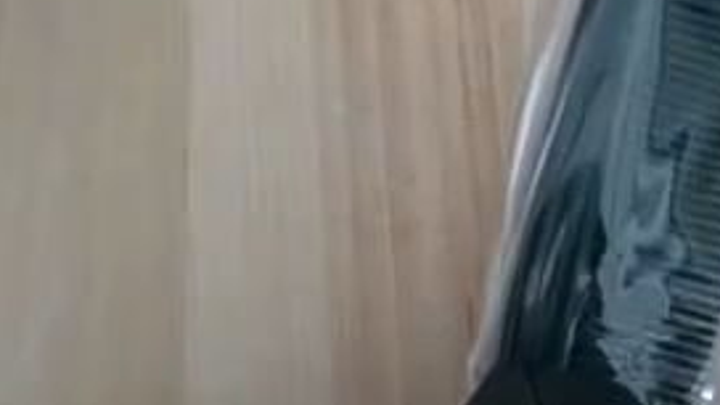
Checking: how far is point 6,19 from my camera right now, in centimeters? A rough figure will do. 12 centimeters or so.
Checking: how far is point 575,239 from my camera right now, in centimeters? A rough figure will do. 10 centimeters or so.
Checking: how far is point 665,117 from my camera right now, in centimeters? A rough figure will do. 10 centimeters or so.
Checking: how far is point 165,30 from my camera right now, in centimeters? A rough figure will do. 12 centimeters or so.
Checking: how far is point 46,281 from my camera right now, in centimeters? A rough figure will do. 12 centimeters or so.
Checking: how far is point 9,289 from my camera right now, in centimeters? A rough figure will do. 12 centimeters or so.
